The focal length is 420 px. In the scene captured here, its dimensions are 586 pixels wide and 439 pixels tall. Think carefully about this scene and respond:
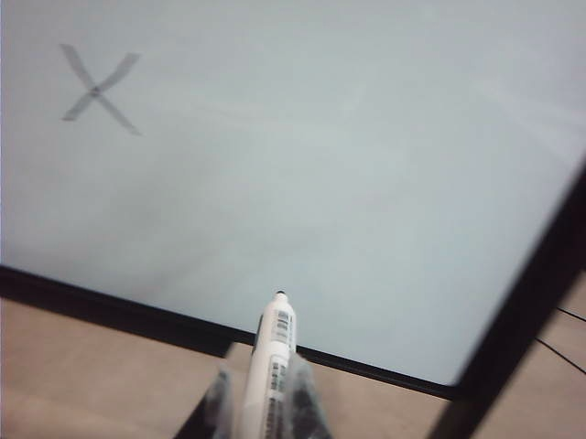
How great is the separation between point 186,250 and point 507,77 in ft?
0.931

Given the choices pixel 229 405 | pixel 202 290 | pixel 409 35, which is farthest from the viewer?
pixel 202 290

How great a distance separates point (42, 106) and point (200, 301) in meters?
0.213

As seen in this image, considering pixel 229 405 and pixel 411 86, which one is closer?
pixel 229 405

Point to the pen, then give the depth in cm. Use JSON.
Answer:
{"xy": [273, 352], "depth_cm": 11.1}

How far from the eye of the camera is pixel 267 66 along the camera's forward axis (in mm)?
289

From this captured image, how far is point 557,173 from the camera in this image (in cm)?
28.7

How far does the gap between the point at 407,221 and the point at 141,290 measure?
26.1cm

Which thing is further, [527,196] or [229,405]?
[527,196]

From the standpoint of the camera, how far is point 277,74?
11.41 inches

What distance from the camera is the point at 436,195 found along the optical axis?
31.0 centimetres

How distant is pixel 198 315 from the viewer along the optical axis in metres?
0.411

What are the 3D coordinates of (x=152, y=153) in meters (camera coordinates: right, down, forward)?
(-0.117, -0.052, 0.336)

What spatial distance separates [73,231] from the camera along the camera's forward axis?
1.271ft

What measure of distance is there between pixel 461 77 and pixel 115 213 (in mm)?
298

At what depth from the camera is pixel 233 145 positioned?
0.320 metres

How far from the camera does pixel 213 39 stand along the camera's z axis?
0.944 feet

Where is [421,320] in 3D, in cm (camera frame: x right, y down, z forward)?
(10.8, 9.0, 36.6)
